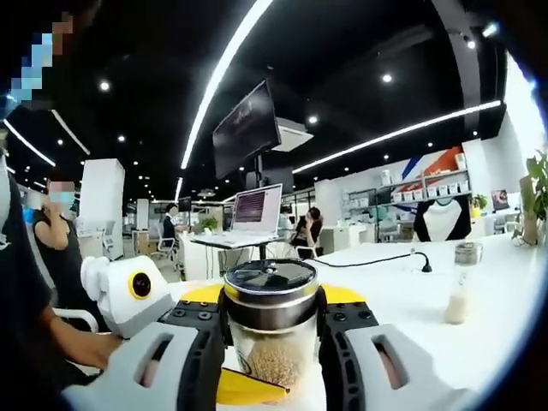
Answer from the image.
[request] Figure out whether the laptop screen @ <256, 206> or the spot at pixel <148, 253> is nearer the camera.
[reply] The laptop screen @ <256, 206>.
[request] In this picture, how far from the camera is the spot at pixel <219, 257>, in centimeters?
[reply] 197.8 cm.
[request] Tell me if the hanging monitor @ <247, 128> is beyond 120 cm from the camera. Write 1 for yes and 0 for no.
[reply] 0
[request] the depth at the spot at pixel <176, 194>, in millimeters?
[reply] 5833 mm.
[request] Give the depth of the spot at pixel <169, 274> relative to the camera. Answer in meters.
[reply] 2.725 m.
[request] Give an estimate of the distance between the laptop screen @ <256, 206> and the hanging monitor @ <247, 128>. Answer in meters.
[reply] 0.390 m.
